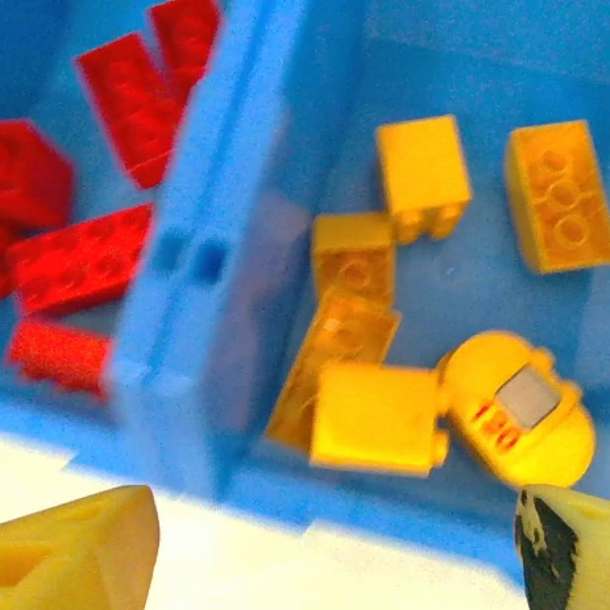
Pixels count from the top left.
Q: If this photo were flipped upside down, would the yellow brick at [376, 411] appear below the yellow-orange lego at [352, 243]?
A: no
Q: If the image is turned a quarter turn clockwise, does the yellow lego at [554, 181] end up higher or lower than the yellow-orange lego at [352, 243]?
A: lower
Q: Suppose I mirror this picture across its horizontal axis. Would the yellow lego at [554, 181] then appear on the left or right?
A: right
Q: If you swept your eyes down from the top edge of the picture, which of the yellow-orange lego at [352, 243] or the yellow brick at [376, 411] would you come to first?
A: the yellow-orange lego
